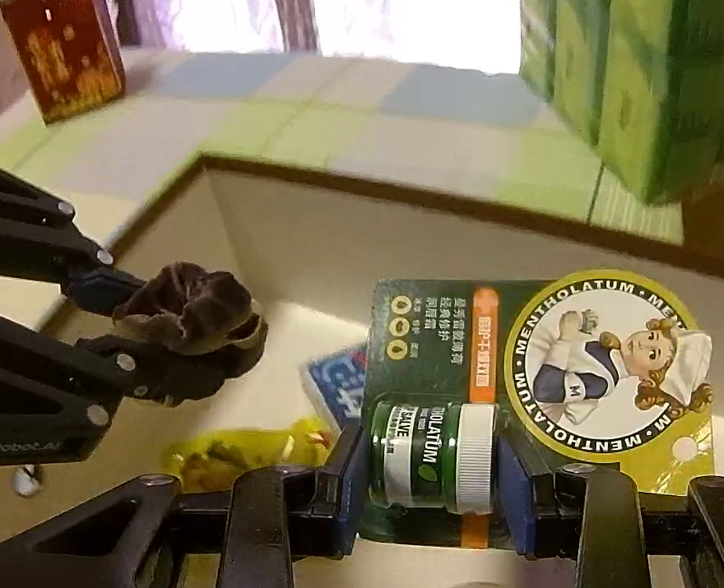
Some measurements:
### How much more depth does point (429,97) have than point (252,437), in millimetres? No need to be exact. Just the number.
247

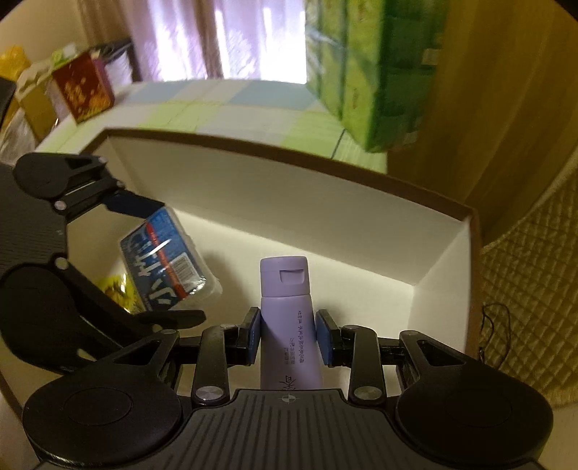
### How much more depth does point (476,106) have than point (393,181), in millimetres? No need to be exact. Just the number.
210

